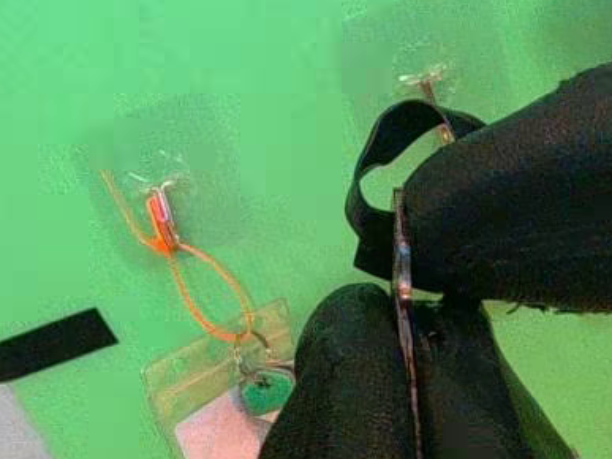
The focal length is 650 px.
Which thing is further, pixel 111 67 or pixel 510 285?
pixel 111 67

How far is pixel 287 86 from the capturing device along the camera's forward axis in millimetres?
223

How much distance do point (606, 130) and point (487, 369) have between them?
3.0 cm

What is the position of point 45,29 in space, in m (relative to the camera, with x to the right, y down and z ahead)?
(-0.086, -0.066, 0.222)

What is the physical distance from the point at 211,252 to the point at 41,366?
3.39 inches

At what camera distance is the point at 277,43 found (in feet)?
0.72

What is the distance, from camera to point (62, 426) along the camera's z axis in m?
0.27

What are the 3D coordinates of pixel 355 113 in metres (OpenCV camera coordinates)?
(0.017, -0.040, 0.224)

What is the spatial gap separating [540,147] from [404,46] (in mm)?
157

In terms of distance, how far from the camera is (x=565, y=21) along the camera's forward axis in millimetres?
216

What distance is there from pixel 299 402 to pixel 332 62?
16.7 cm

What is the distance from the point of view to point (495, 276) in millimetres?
76

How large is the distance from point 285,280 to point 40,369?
107 mm

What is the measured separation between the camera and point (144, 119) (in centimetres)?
22.8

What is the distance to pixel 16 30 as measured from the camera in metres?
0.22

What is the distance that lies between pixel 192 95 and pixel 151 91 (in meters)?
0.01

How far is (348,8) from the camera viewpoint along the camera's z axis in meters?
0.22

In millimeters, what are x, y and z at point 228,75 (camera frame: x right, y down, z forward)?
(-26, -52, 223)

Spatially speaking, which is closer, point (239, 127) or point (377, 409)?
point (377, 409)

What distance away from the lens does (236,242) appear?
23.9 cm

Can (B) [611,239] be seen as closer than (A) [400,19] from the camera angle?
Yes
